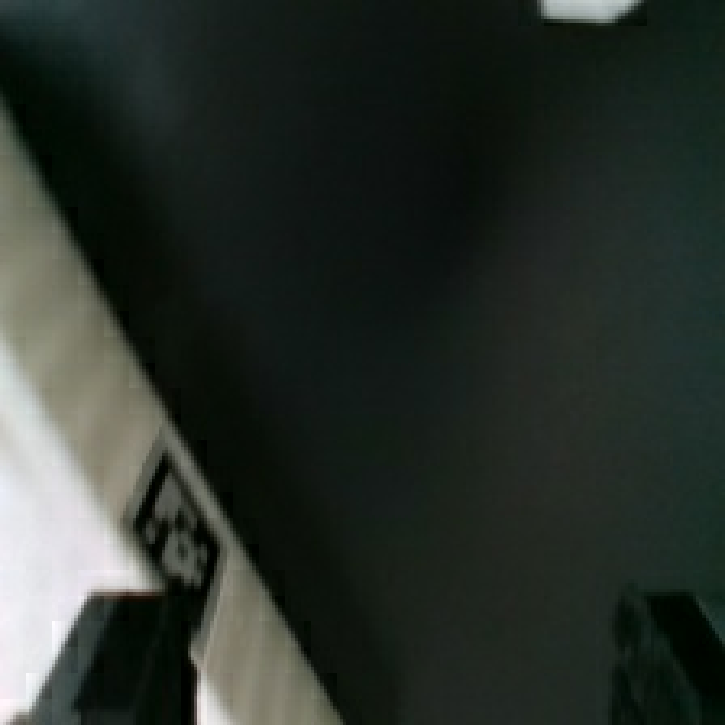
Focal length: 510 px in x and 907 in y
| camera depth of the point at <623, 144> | 125 millimeters. |
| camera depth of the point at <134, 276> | 126 millimeters. |
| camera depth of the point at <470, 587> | 147 millimeters. |
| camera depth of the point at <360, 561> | 143 millimeters. |
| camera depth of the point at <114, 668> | 69 millimeters. |
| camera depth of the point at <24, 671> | 144 millimeters. |
